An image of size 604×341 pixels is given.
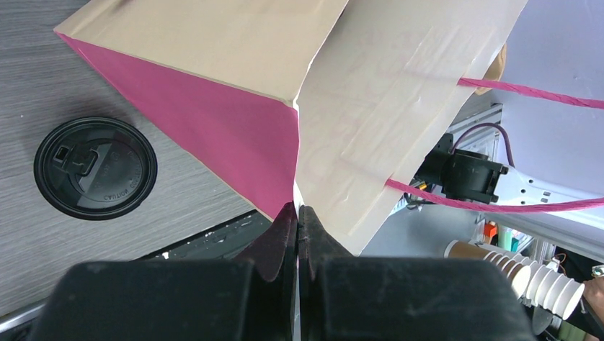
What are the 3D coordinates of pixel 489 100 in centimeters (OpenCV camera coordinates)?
(43.3, -16.2, 71.4)

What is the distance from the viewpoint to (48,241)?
0.305 meters

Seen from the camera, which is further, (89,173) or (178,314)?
(89,173)

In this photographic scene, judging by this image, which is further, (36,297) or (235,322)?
(36,297)

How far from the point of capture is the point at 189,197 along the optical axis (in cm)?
37.4

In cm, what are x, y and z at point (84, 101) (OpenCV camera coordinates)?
(-20.6, -6.5, 29.2)

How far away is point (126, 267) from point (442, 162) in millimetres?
579

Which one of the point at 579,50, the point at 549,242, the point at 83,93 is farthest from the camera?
the point at 549,242

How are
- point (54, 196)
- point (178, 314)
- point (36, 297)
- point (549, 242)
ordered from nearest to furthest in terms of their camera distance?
1. point (178, 314)
2. point (54, 196)
3. point (36, 297)
4. point (549, 242)

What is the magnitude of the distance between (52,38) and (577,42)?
814mm

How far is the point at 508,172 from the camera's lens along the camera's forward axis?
48.4 cm

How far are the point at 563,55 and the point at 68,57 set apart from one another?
80.6cm

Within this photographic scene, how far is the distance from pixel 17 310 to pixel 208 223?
0.201m

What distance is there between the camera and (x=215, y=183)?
0.390m

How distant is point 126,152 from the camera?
0.292 metres

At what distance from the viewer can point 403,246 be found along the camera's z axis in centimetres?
66.7

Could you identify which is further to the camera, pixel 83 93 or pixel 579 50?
pixel 579 50

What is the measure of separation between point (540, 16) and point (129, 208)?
2.604 feet

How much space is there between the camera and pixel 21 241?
0.293m

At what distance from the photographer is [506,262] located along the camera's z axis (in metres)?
0.675

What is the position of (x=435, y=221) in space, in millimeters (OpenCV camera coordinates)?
(308, 119, 715)

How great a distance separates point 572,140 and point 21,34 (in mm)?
898

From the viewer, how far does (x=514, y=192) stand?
1.560 ft
